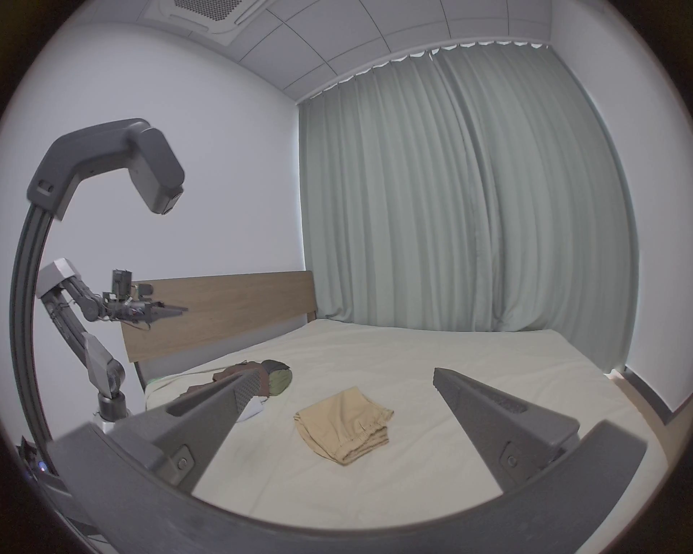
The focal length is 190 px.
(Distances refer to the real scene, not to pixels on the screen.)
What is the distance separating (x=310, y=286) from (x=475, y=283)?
1.365 metres

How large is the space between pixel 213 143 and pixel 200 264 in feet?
2.914

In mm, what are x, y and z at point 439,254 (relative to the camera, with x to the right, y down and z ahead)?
(656, -166, 1225)

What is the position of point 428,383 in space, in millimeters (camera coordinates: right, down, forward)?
(336, 428, 658)

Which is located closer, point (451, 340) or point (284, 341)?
point (451, 340)

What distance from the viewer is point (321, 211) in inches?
65.76

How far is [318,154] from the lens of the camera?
162.6 cm

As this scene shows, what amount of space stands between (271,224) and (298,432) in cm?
144.9

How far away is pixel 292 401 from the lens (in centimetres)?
61.3

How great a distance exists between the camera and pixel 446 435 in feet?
1.255

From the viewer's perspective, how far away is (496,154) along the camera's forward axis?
90.3cm

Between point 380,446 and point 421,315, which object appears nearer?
point 380,446

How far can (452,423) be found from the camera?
16.68 inches

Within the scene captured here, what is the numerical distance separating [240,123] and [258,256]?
1.157 metres

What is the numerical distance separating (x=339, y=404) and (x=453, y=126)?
180.8 cm

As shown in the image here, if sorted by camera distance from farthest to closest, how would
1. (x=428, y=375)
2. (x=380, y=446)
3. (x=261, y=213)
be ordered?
(x=261, y=213) > (x=428, y=375) > (x=380, y=446)

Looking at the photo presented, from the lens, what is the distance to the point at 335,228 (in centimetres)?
161.7

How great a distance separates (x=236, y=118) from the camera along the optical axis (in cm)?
110.9

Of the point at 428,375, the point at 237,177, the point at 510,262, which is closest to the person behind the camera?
the point at 428,375

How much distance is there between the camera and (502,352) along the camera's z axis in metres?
0.765

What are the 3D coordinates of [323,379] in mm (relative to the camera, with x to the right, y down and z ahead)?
(-98, 448, 761)

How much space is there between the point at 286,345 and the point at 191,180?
123.2 centimetres
